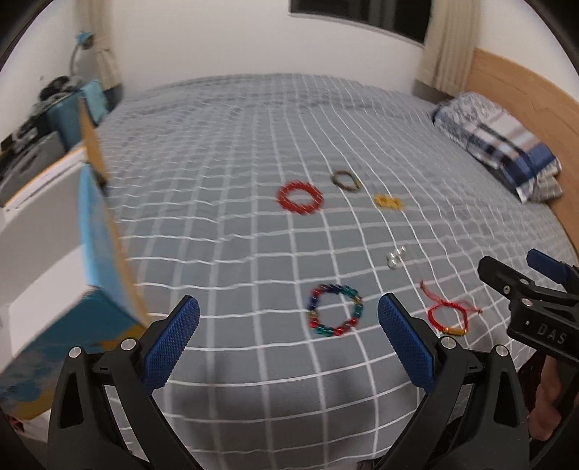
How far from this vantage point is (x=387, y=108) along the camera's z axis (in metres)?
0.82

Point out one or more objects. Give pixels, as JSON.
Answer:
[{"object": "blue lamp", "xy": [81, 40]}, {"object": "multicoloured bead bracelet", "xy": [336, 311]}, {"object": "red bead bracelet", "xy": [299, 198]}, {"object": "wooden headboard", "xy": [525, 90]}, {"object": "striped pillow", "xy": [499, 139]}, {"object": "white box", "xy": [40, 246]}]

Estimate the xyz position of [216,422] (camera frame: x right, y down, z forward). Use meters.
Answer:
(-0.063, 0.164, 0.139)

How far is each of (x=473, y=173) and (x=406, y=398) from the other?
2.364 ft

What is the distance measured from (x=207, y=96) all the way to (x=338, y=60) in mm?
712

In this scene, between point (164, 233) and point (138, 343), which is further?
point (164, 233)

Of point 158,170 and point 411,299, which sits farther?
point 158,170

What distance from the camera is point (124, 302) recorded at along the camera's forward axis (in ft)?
0.47

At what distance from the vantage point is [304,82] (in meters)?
0.85

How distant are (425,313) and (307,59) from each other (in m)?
1.22

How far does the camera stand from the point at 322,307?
23.4 centimetres

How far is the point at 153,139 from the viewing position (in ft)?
1.77

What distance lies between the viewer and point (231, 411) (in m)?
0.15

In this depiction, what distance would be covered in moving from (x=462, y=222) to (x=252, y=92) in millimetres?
908

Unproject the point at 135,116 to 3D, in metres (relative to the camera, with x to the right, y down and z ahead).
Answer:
(-0.671, -0.534, 0.696)

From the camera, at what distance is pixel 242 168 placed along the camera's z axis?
1.330 ft

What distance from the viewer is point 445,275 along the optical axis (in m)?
0.27

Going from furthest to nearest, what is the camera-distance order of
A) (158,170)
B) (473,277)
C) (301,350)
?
(158,170) > (473,277) > (301,350)
